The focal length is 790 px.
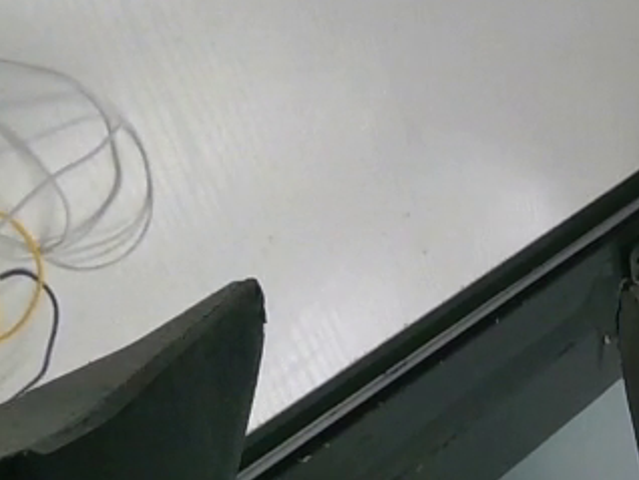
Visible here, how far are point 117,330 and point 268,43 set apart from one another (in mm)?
150

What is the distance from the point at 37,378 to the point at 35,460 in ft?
1.023

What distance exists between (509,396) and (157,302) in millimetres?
269

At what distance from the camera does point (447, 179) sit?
0.452 meters

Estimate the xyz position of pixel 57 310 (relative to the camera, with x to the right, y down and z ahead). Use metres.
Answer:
(-0.110, 0.029, 0.358)

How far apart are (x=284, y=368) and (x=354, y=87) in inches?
6.18

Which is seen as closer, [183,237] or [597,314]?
[183,237]

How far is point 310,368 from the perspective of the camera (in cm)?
45.0

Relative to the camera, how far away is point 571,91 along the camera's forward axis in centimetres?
47.8

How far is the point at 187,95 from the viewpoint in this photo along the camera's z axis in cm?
36.0

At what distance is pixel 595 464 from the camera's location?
0.631 metres

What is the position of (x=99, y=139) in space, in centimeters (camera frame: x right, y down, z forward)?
(-9.1, -4.3, 34.9)

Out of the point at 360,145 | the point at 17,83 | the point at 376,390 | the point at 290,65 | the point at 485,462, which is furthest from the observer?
the point at 485,462

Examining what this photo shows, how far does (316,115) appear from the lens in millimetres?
396

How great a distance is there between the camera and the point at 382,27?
1.300ft

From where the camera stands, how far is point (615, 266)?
1.821 ft

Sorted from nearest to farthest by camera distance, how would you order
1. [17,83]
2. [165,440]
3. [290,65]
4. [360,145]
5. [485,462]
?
[165,440], [17,83], [290,65], [360,145], [485,462]

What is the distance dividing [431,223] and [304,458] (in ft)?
0.507

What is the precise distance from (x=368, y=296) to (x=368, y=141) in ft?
0.301

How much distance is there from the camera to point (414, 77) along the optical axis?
416 millimetres

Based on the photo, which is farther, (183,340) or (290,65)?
(290,65)

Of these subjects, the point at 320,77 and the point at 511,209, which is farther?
the point at 511,209

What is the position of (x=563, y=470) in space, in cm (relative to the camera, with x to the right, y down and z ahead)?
(19.3, 18.3, 60.8)
